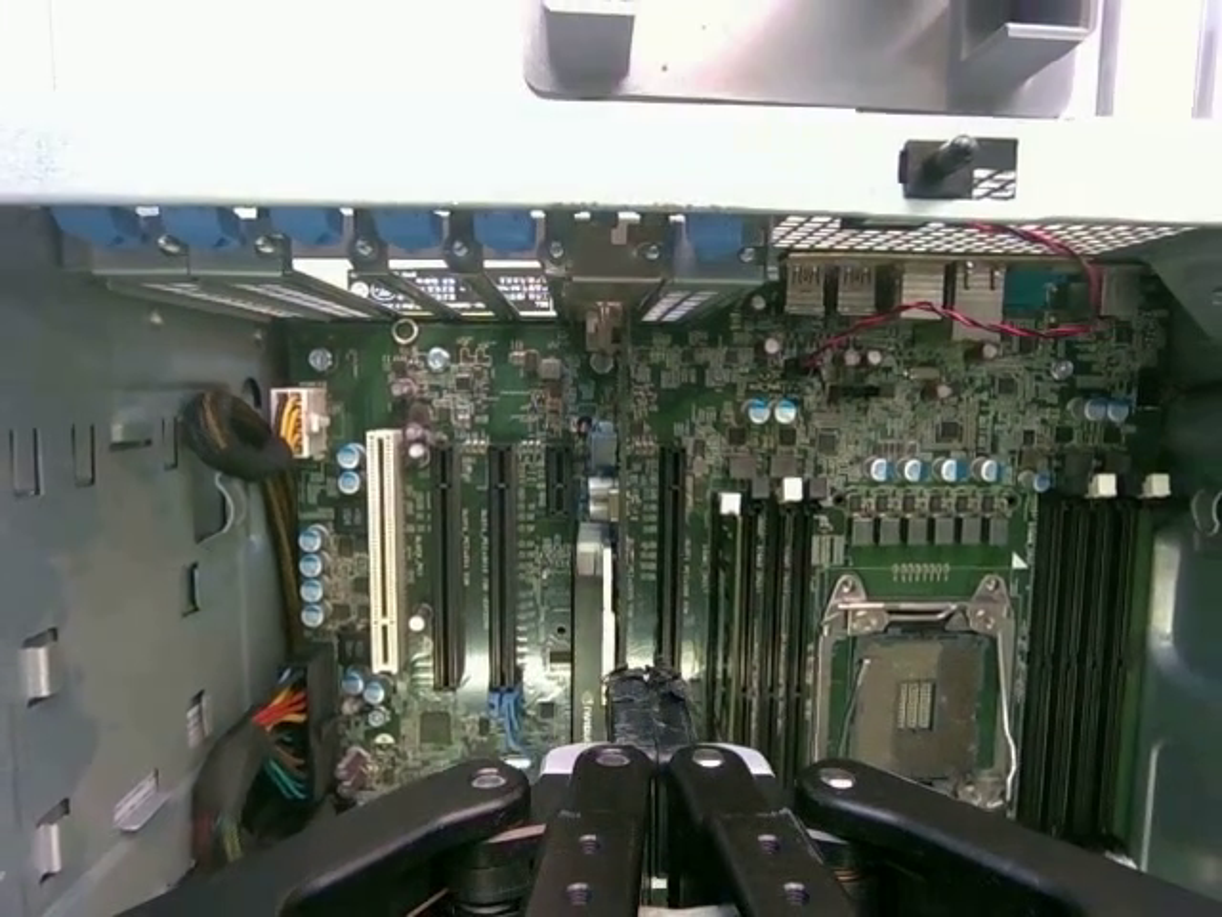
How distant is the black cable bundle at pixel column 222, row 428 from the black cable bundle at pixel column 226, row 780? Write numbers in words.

Ten centimetres

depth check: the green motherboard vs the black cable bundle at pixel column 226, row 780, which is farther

The green motherboard

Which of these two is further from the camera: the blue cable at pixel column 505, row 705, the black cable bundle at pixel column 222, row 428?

The blue cable

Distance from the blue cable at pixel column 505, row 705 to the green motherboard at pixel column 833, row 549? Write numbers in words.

Fourteen centimetres

